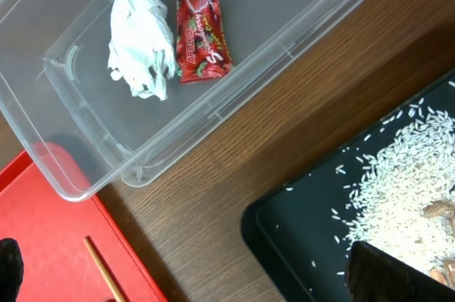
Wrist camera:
can u tell if the red tray at pixel (18, 210) is left or right of gripper
Answer in a sentence.
Answer: The answer is left.
Do we move right or left to line up with the wooden chopstick at pixel (116, 291)? Tell me briefly.
Answer: left
In the wrist camera image, what side-to-side and up-down translation aligns the tool tip with the white tissue at pixel (141, 34)? No need to be exact. Tell me briefly.
Answer: Roughly 4 centimetres to the left and 2 centimetres up.
Please find the distance between the red wrapper at pixel (204, 56) and the gripper's fingertips. No need to be exact. Answer in a sentence.
Answer: Distance is 24 centimetres.
What forward advance puts the fingertips level with the wooden chopstick at pixel (116, 291)? No need to be exact. Tell me briefly.
Answer: Roughly 18 centimetres ahead of the tips.
